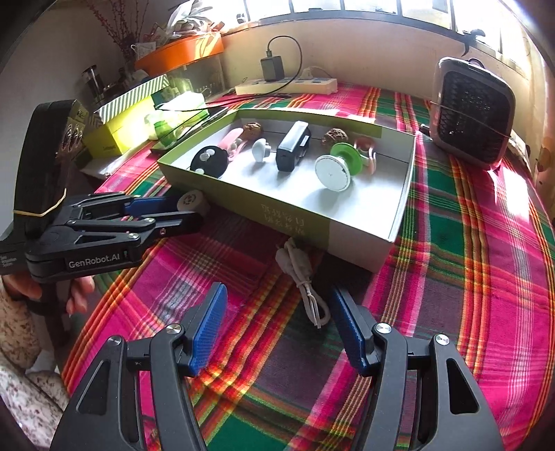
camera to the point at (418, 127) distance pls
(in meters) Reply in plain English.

Relative to the camera, the point at (418, 127) sits at a depth of 0.25 metres.

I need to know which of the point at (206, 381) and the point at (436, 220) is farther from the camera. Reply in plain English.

Out of the point at (206, 381) and the point at (436, 220), the one further from the camera is the point at (436, 220).

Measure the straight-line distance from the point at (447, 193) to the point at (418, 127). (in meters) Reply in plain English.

The distance separating the point at (447, 193) and the point at (418, 127) is roughly 0.17 metres.

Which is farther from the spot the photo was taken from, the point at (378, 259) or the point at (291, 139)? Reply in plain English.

Of the point at (378, 259) and the point at (291, 139), the more remote from the camera is the point at (291, 139).

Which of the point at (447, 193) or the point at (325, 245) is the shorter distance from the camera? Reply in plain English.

Looking at the point at (447, 193) and the point at (325, 245), what sits nearer the lens is the point at (325, 245).

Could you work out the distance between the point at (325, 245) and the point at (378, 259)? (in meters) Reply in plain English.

A string stretched from the point at (325, 245) to the point at (378, 259) would measure 0.04 metres.

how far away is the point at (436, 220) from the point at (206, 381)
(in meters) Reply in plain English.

The actual distance between the point at (206, 381) and the point at (436, 220) is close to 0.21 metres.

